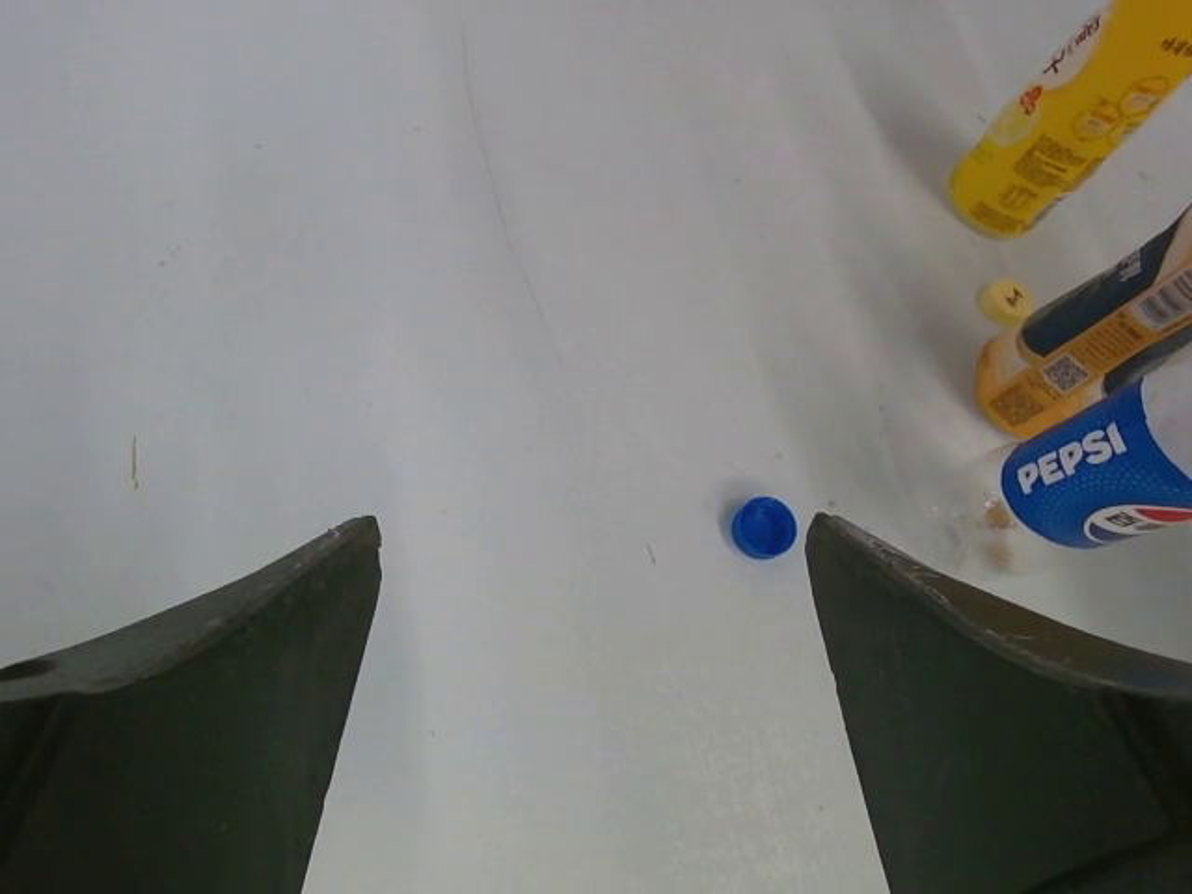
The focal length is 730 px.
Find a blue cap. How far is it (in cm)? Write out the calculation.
Position in the image: (764, 522)
Edge pixels: (742, 507), (786, 550)
Size in the image = sqrt((786 - 742)^2 + (550 - 507)^2) = 62 px
Actual size: about 3.1 cm
Depth = focal length * actual size / size in the image = 730 * 3.1 / 62 = 36.5 cm
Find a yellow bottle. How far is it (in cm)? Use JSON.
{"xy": [1127, 56], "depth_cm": 37.7}
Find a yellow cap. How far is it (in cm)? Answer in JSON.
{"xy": [1008, 302], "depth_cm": 45.5}
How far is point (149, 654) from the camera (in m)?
0.086
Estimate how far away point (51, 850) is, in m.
0.067
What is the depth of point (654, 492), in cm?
36.7
